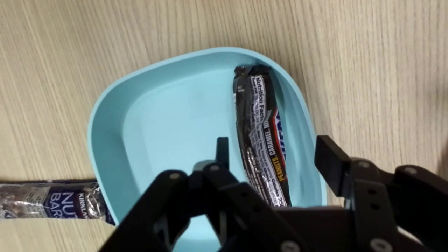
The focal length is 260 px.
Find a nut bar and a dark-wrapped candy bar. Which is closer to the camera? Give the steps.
Nut bar: at (53, 201), depth ≈ 25.8 cm
Dark-wrapped candy bar: at (258, 129), depth ≈ 18.7 cm
Depths: 18.7 < 25.8
Answer: dark-wrapped candy bar
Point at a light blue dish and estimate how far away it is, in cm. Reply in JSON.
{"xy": [175, 115], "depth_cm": 23.9}
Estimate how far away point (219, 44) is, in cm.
22.0
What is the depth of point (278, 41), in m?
0.212
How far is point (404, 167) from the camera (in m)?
0.122
